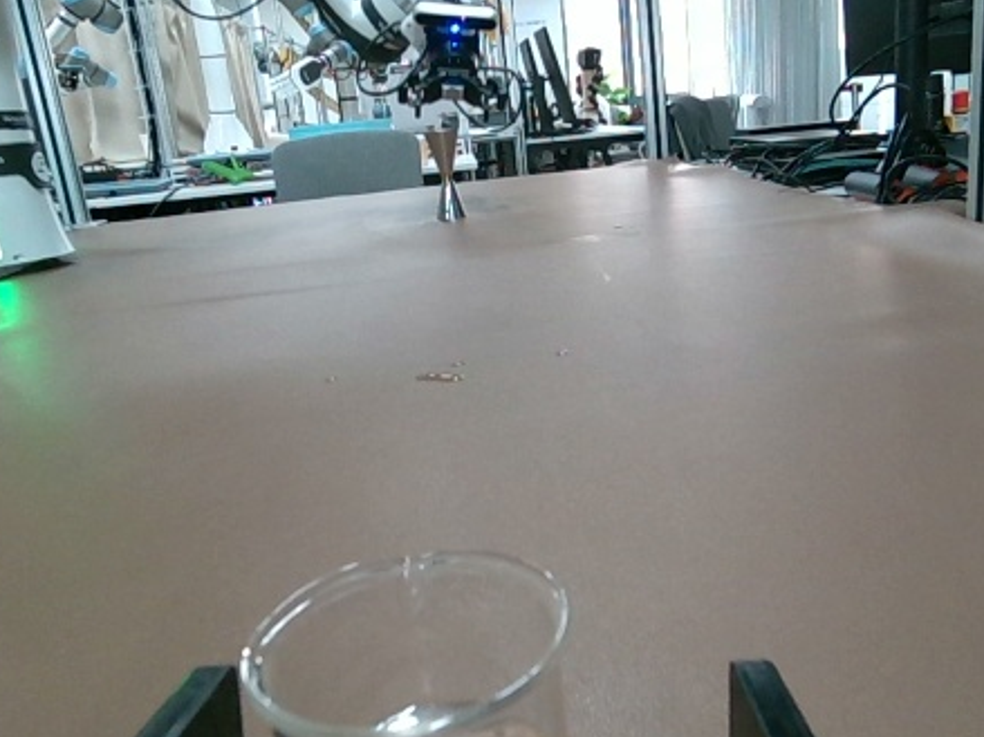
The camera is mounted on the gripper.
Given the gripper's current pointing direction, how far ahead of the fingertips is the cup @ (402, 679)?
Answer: 2.1 in
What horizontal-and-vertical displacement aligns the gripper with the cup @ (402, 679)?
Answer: Left 1.0 in and down 1.1 in
